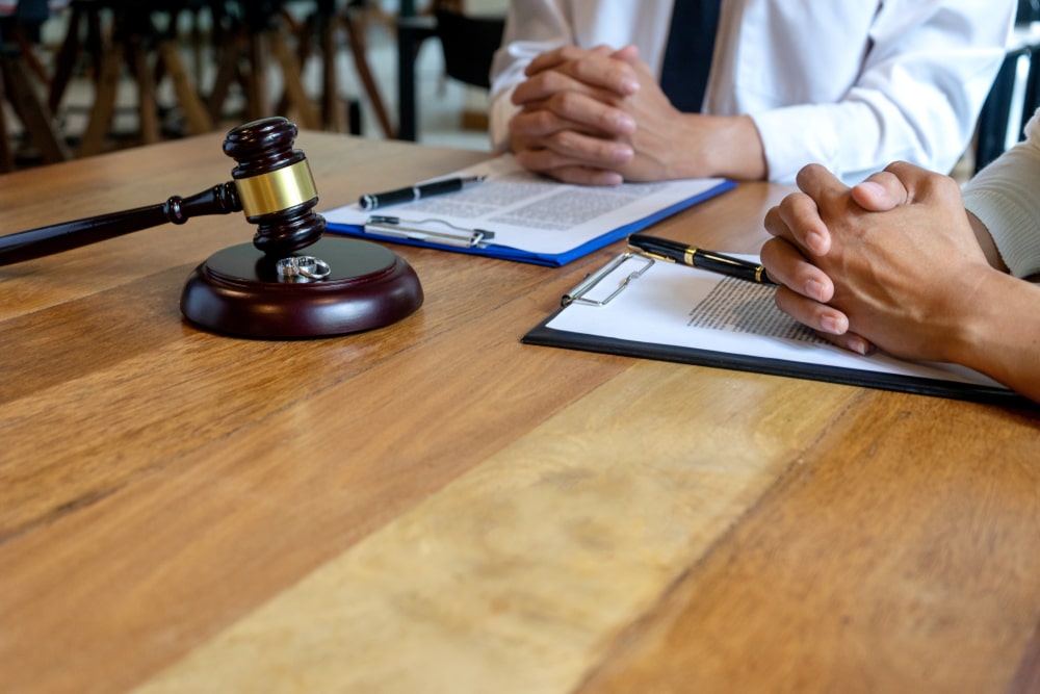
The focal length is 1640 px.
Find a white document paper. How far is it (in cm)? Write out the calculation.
Location: (721, 320)
Endpoints: (587, 292), (1002, 386)
Size in pixels = √((1002 − 587)² + (386 − 292)²) = 426 px
Physical size ≈ 19.0 cm
Depth = focal length × physical size ÷ size in pixels = 1640 × 19.0 ÷ 426 = 73.1 cm
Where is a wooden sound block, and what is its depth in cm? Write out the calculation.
Location: (300, 300)
Endpoints: (181, 298), (420, 287)
Size in pixels = √((420 − 181)² + (298 − 287)²) = 239 px
Physical size ≈ 10.5 cm
Depth = focal length × physical size ÷ size in pixels = 1640 × 10.5 ÷ 239 = 72.1 cm
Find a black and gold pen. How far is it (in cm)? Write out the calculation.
Location: (699, 258)
Endpoints: (628, 238), (773, 282)
Size in pixels = √((773 − 628)² + (282 − 238)²) = 152 px
Physical size ≈ 7.2 cm
Depth = focal length × physical size ÷ size in pixels = 1640 × 7.2 ÷ 152 = 77.7 cm
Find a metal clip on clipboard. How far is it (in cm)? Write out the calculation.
Location: (426, 233)
Endpoints: (365, 223), (493, 237)
Size in pixels = √((493 − 365)² + (237 − 223)²) = 129 px
Physical size ≈ 6.8 cm
Depth = focal length × physical size ÷ size in pixels = 1640 × 6.8 ÷ 129 = 86.4 cm
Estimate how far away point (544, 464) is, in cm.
60.4
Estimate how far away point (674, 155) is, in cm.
102.3
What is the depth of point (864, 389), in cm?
67.2
